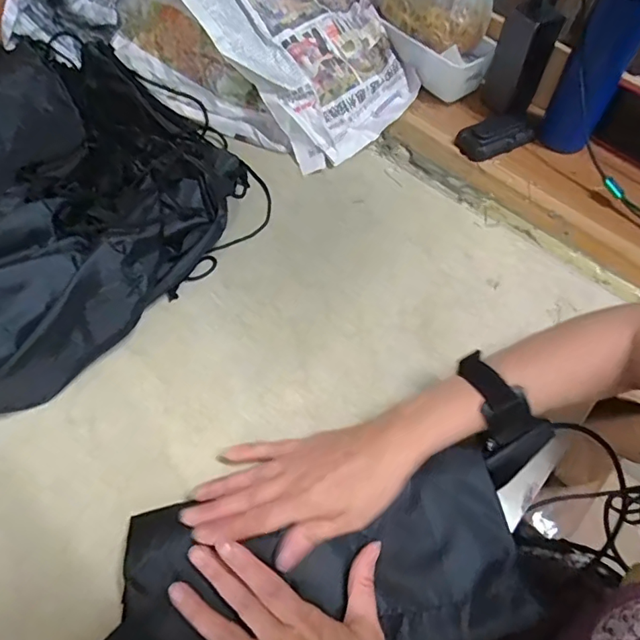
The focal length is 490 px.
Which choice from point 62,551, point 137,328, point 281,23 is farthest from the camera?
point 281,23

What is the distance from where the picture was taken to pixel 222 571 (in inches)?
13.94

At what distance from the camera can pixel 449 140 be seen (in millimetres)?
612

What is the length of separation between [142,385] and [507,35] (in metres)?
0.577

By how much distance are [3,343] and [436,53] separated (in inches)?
22.32

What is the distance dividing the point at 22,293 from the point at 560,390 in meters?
0.416

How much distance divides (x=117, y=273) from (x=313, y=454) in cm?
22.5

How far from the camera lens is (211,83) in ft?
1.967

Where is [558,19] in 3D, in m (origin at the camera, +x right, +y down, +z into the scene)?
(0.284, -0.357, 0.547)

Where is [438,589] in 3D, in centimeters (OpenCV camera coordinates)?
(8.4, 18.8, 35.0)

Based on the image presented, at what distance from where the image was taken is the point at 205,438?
432 mm

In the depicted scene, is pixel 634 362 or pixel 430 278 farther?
pixel 430 278

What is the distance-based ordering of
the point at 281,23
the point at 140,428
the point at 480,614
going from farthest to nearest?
1. the point at 281,23
2. the point at 140,428
3. the point at 480,614

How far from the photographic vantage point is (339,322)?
1.595 feet

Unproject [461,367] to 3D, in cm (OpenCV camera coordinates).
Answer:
(11.6, 3.8, 39.4)

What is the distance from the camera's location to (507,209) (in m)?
0.556

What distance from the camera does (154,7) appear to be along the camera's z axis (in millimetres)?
596

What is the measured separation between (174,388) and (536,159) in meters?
0.498

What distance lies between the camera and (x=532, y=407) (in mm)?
363

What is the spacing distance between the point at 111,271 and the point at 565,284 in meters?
0.437

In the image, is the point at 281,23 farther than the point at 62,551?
Yes

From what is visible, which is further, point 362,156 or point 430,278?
point 362,156

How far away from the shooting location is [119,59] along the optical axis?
24.57 inches
